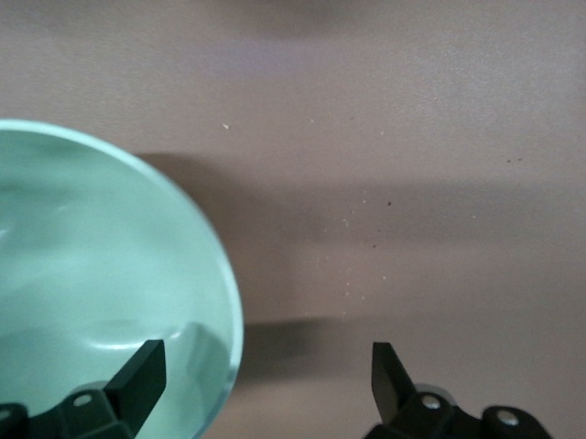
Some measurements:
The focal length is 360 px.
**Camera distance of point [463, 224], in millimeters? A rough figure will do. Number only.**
175

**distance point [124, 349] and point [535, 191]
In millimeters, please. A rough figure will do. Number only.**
216

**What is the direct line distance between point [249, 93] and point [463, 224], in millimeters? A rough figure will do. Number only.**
120

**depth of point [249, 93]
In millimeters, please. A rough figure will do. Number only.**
155

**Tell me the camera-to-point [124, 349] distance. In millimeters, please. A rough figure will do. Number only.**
171

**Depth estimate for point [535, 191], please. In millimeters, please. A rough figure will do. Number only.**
173

